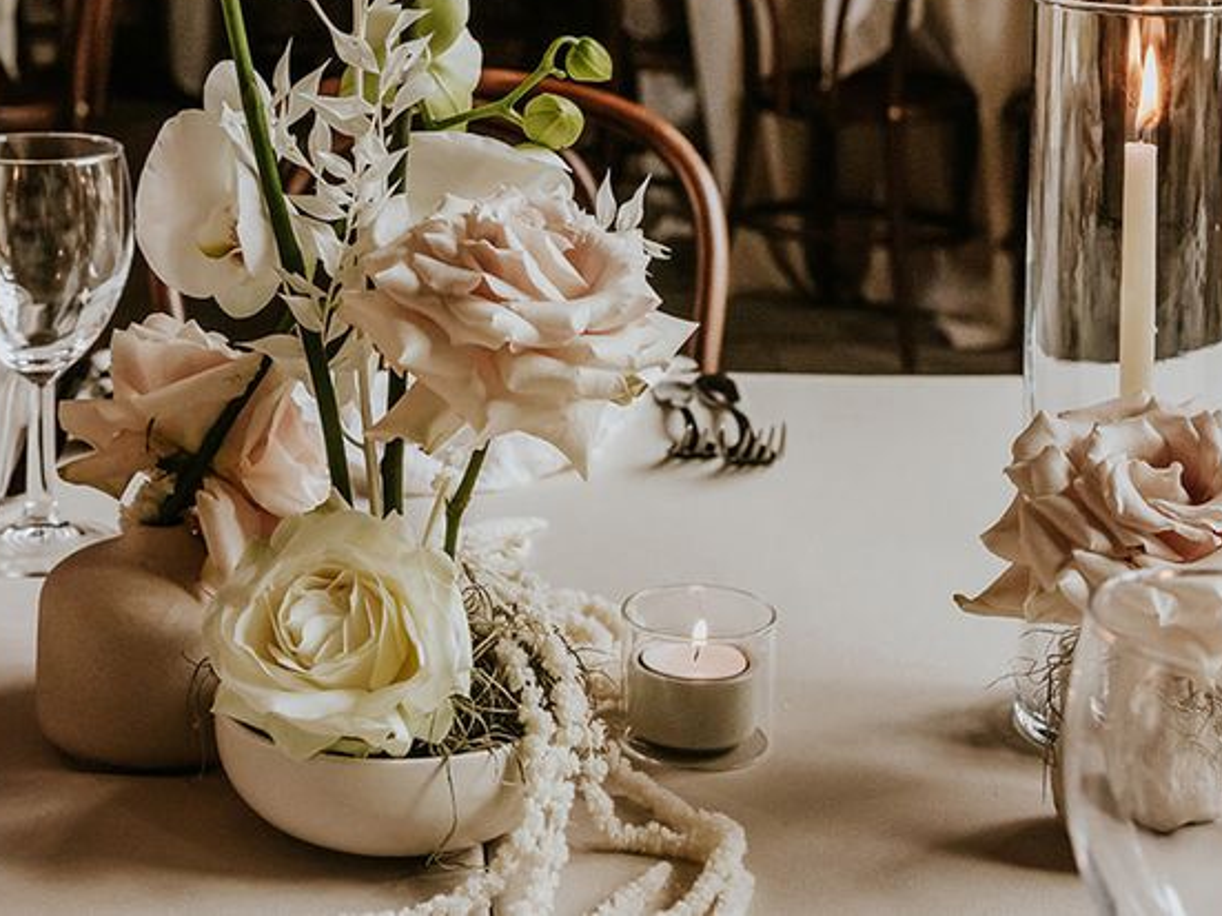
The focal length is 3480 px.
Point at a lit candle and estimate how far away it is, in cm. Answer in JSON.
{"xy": [1141, 236], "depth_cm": 119.8}
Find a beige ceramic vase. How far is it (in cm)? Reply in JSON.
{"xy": [125, 653], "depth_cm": 113.2}
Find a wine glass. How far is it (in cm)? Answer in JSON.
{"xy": [36, 298], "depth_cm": 135.1}
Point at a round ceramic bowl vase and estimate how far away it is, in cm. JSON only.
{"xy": [373, 795], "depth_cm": 106.4}
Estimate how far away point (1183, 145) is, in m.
1.20
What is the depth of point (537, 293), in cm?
102.1
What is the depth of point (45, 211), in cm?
135.0
